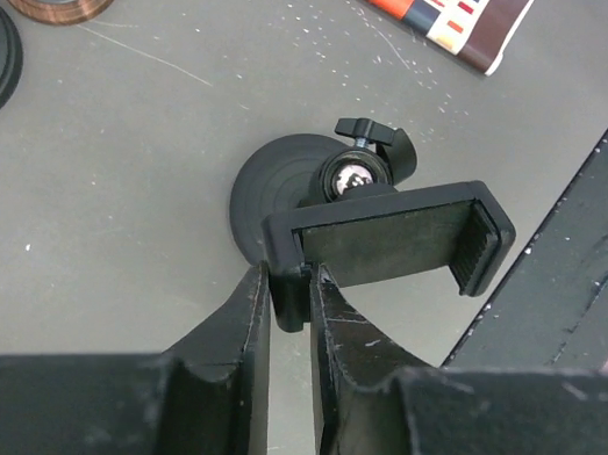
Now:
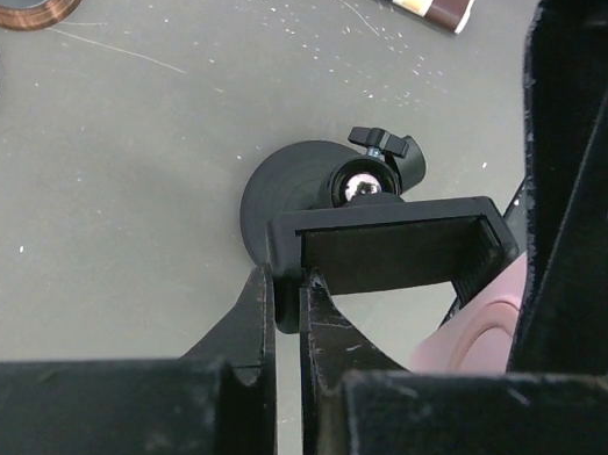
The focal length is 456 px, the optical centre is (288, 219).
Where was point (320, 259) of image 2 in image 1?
moved
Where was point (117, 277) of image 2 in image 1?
[122, 286]
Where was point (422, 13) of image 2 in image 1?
[455, 51]
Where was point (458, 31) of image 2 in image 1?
[489, 74]
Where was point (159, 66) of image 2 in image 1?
[186, 76]
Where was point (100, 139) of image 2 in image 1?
[118, 144]
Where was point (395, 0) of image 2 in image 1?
[429, 35]
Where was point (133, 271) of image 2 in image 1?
[138, 281]
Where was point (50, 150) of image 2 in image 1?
[67, 149]
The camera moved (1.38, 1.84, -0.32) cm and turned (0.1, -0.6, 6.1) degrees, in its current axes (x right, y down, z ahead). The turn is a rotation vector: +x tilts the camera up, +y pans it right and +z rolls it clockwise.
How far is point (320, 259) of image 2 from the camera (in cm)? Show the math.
In image 1: it moved, so can't triangulate
Estimated depth ≈ 14.1 cm
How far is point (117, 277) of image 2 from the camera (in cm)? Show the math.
In image 1: (122, 286)
Lens distortion: small
With the camera's turn undone = (122, 286) rotated by (-0.1, 0.6, -6.1) degrees = (135, 304)
Disparity in y = 304 - 277 = 27 px
Pixels from centre = 304 - 219 = 85 px
Depth = (focal length × move down - pixels from centre × move ahead) / disparity = (456 × 1.84 - 85 × (-0.32)) / 27 = (839.04 - (-27.2)) / 27 = 866.24 / 27 = 32.1 cm
